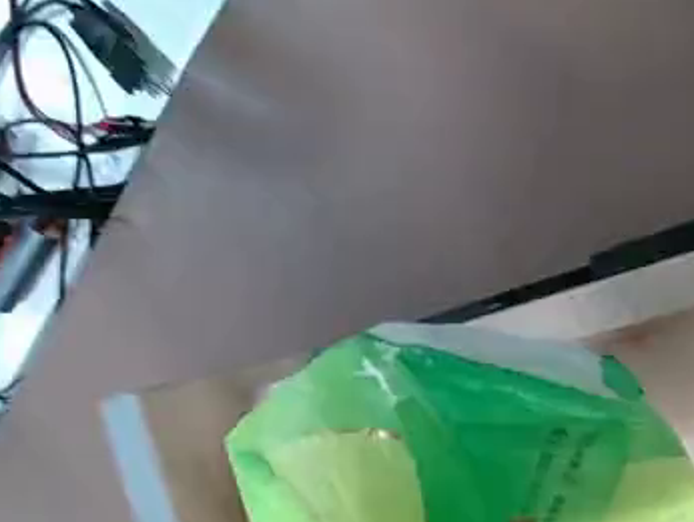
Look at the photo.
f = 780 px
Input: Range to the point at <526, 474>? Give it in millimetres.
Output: The point at <526, 474> sits about 137 mm away.
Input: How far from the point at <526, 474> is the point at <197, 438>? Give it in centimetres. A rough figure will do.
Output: approx 15 cm
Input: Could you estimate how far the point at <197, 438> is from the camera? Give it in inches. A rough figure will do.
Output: Its depth is about 10 in.
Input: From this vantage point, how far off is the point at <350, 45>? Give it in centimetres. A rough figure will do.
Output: The depth is 56 cm.
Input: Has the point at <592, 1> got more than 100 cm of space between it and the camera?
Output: no
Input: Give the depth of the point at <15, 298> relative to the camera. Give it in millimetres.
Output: It's 734 mm away.
